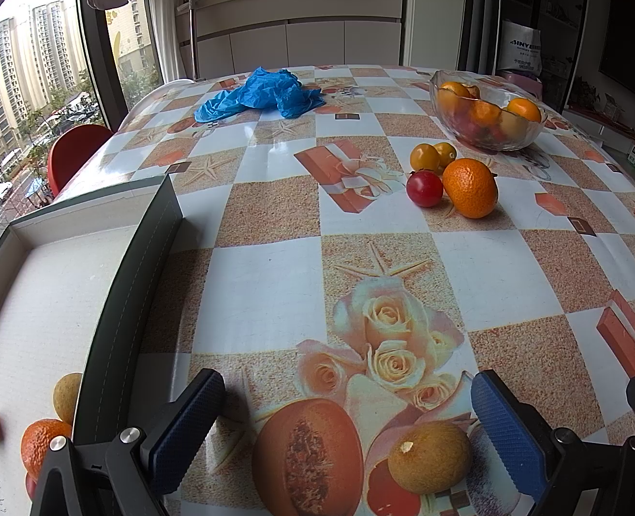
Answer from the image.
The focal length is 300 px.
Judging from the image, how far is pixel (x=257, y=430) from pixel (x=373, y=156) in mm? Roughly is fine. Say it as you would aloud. Two hundred four millimetres
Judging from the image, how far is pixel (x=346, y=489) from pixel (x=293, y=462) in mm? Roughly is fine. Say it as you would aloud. Twenty-one millimetres
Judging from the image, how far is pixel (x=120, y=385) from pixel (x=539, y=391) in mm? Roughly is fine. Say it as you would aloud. One hundred eighty-four millimetres
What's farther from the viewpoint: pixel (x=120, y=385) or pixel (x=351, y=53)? Pixel (x=351, y=53)
